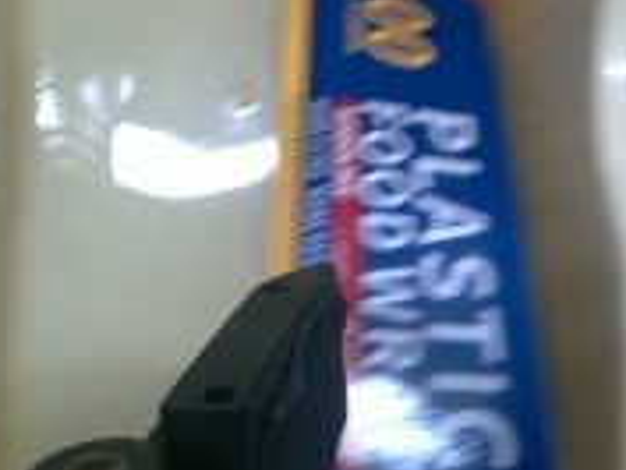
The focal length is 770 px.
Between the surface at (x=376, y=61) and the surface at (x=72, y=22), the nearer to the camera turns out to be the surface at (x=376, y=61).
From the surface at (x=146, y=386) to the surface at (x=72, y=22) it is 12.5 centimetres.
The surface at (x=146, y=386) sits 28.0 centimetres from the camera.
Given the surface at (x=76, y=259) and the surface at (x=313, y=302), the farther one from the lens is the surface at (x=76, y=259).
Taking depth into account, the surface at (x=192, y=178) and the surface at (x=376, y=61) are 12.1 centimetres apart.
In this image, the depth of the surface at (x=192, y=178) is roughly 28.3 centimetres.
